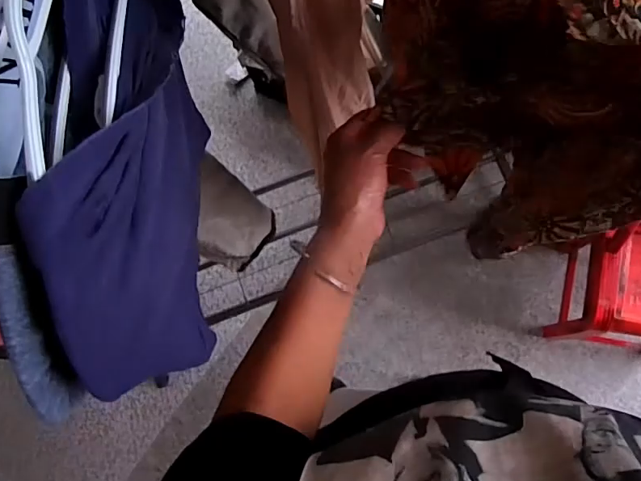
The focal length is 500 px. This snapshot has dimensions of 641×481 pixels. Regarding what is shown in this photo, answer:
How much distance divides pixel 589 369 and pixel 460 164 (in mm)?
1114

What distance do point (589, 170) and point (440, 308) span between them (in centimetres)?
102.6

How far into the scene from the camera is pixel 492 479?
0.736ft

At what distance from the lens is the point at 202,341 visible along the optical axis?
1.137 ft

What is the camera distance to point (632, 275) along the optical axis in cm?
100.0

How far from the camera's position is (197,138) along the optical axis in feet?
1.381

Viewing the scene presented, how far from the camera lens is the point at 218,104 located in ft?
5.326

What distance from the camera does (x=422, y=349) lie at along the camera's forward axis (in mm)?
1352

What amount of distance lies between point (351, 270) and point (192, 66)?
1.523 metres

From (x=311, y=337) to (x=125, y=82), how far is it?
22.7 cm

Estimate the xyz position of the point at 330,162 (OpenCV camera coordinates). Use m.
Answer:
(0.007, -0.065, 0.414)

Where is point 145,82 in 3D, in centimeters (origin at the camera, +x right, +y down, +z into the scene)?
(-12.2, -10.3, 30.7)

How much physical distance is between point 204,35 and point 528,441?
184.5cm

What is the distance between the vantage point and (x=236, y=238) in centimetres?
83.7

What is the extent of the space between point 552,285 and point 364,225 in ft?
3.795

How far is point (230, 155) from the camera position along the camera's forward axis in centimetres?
154.0

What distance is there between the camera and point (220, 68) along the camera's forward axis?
1.674m

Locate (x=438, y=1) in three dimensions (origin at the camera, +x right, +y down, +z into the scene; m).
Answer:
(0.087, -0.200, 0.371)
